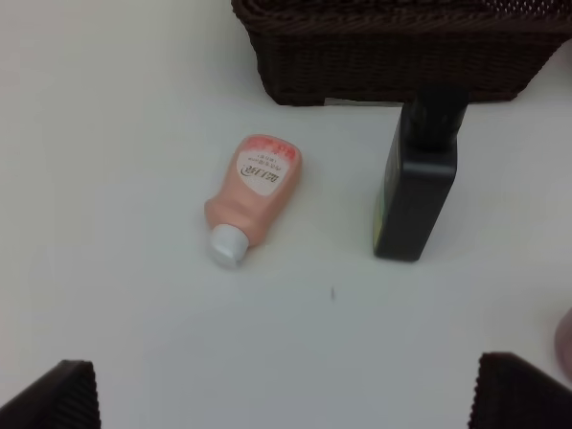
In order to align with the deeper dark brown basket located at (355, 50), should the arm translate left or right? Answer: right
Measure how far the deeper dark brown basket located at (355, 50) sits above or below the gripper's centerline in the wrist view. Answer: up: 1.1in
